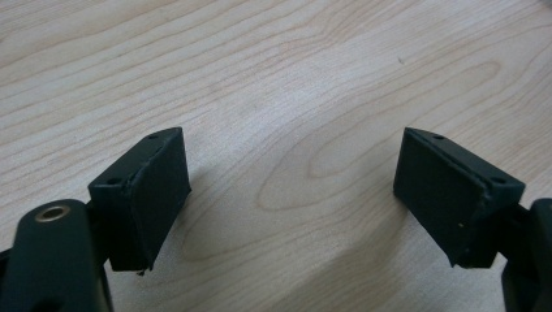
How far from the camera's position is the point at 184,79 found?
0.119m

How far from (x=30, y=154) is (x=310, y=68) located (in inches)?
4.48

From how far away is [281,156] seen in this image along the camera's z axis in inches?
4.15

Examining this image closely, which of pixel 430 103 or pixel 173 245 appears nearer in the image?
pixel 173 245

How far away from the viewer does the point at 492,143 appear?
11.0 centimetres

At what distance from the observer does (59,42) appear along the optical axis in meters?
0.126

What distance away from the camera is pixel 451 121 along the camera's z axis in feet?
0.372

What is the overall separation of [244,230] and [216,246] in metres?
0.010

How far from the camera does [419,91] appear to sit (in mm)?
119

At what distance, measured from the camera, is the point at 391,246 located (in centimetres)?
9.3

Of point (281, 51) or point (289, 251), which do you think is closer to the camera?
point (289, 251)

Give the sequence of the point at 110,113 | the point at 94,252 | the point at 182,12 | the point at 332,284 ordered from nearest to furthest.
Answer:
the point at 94,252 → the point at 332,284 → the point at 110,113 → the point at 182,12

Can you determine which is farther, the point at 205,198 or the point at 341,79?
the point at 341,79

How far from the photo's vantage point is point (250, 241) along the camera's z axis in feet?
0.305

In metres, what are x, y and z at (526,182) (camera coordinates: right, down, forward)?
(0.093, 0.010, 0.103)

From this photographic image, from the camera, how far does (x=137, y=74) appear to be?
11.9 centimetres

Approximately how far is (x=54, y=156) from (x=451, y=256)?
133 mm

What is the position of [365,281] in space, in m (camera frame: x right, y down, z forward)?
(0.029, 0.040, 0.088)

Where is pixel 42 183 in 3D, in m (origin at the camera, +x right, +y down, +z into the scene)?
(-0.082, 0.010, 0.099)

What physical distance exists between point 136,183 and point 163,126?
5.3 cm

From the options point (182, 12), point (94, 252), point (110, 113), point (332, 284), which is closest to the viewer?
point (94, 252)

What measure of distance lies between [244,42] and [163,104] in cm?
4.6

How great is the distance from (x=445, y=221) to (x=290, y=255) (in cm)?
4.6
